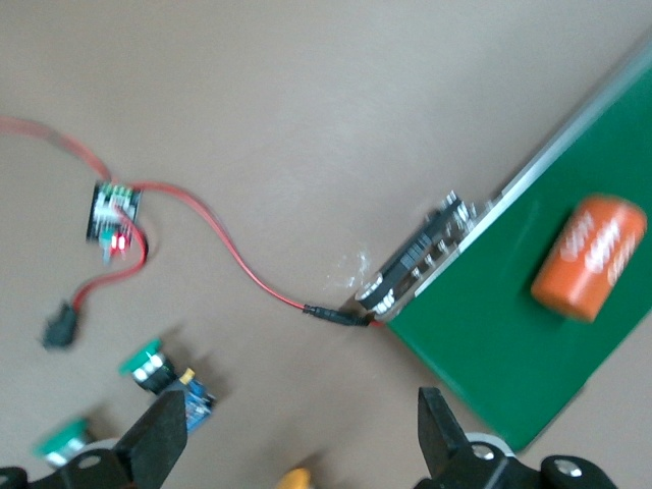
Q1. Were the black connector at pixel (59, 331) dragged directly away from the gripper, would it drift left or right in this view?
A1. left

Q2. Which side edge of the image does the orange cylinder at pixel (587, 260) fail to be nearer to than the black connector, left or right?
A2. left

